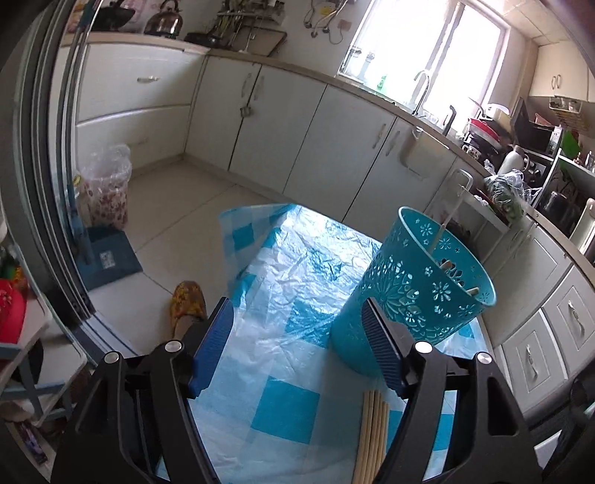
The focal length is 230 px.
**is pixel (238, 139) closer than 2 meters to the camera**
Yes.

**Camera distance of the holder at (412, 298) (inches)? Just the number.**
6.2

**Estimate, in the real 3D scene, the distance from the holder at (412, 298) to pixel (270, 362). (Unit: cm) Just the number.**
14.4

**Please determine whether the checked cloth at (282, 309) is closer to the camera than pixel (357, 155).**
Yes.

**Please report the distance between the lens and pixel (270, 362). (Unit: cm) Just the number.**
20.2

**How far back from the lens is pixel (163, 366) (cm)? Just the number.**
5.9

